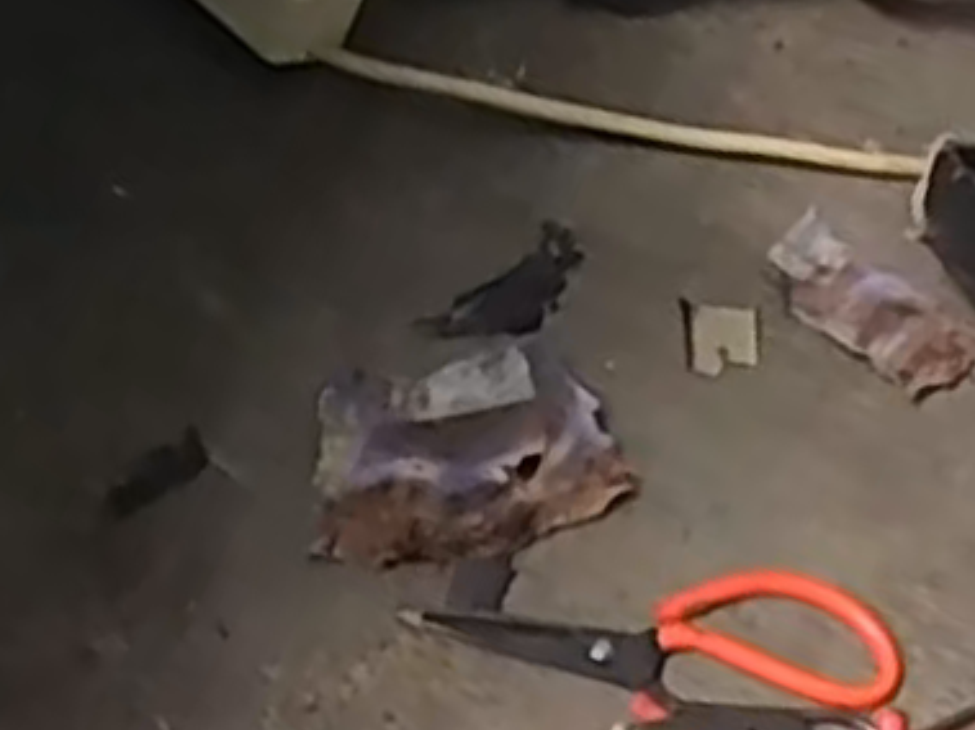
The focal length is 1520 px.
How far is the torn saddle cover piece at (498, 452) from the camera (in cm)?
66.0
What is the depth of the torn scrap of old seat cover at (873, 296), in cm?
71.3
